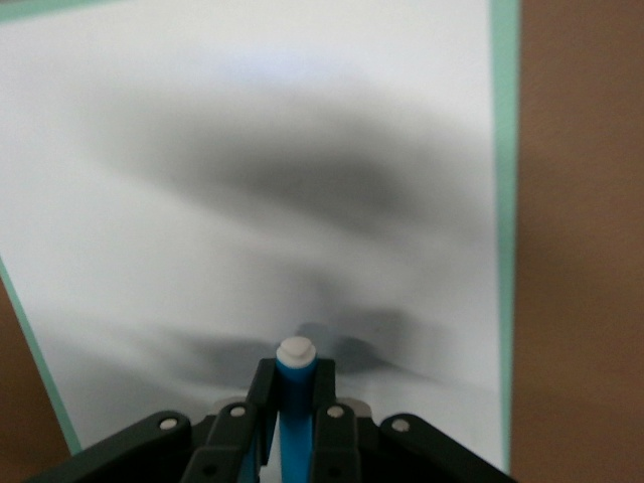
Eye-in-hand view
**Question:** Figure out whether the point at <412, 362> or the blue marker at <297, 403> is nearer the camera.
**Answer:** Pretty sure it's the blue marker at <297, 403>.

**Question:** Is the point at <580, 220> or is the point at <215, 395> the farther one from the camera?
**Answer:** The point at <215, 395> is further.

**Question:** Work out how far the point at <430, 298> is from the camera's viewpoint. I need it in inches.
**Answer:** Close to 6.5 in.

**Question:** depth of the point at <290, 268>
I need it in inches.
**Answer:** 6.5 in.

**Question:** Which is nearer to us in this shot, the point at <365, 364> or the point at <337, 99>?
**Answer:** I'd say the point at <337, 99>.

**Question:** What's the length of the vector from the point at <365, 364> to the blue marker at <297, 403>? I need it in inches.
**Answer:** Best guess: 1.6 in.

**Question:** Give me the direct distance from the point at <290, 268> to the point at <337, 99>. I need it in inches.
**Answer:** Straight line: 2.7 in.

